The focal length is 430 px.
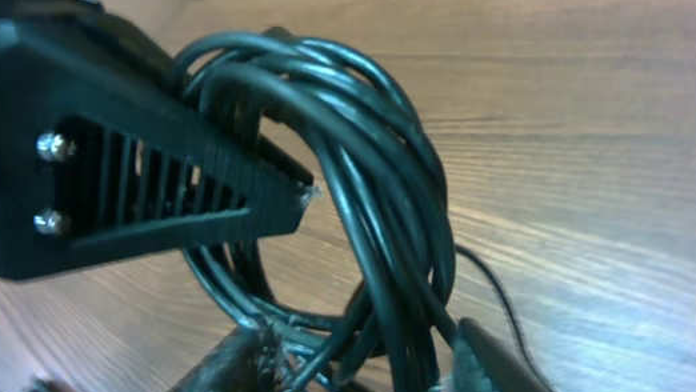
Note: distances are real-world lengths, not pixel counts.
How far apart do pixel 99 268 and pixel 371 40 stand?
52.7cm

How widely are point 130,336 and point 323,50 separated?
0.567 meters

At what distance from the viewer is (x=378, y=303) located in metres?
0.100

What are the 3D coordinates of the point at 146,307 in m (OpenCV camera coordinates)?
(-0.258, 0.142, 0.572)

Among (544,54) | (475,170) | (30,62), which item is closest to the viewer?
(30,62)

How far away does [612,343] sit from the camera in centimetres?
32.7

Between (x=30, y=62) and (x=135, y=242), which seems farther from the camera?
(x=135, y=242)

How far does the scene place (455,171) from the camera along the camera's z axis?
46.8 centimetres

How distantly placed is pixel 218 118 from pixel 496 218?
0.358 m

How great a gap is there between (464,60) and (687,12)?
0.243 m

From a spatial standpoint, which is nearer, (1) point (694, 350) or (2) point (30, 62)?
(2) point (30, 62)

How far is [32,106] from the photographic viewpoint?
0.098 meters

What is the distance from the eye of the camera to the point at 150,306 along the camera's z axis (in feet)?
1.870

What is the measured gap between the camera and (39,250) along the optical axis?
0.114 metres

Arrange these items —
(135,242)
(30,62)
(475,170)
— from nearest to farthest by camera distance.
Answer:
(30,62) → (135,242) → (475,170)

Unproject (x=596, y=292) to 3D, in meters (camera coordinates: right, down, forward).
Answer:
(0.206, 0.080, 0.350)

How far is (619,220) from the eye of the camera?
36.8 centimetres

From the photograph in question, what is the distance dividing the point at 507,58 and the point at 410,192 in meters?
0.485

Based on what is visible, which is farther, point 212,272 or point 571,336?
point 571,336

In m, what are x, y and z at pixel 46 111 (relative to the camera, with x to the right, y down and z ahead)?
(-0.068, -0.019, 0.099)

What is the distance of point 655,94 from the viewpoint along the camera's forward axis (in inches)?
16.14

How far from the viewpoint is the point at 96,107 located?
101 millimetres

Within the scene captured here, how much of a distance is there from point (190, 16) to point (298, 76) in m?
1.035
